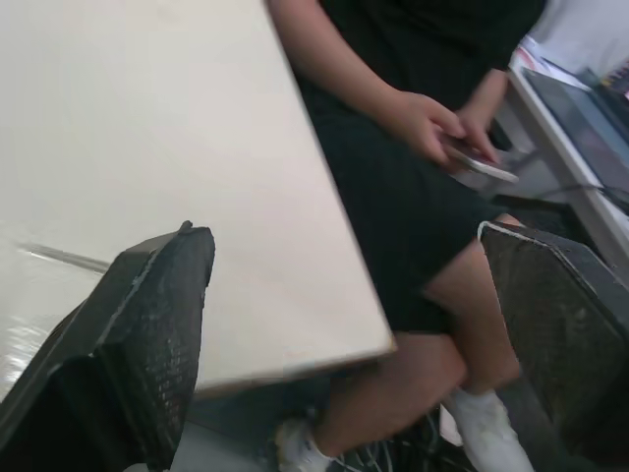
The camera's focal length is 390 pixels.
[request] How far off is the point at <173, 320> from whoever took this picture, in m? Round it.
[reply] I'd say 0.07 metres.
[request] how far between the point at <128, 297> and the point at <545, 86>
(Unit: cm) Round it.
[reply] 121 centimetres or so.
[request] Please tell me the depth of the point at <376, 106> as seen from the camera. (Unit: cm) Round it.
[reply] Its depth is about 52 centimetres.
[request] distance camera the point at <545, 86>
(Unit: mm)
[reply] I'd estimate 1001 millimetres.
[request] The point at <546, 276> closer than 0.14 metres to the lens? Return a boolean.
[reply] true
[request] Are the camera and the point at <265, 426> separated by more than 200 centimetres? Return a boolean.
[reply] false
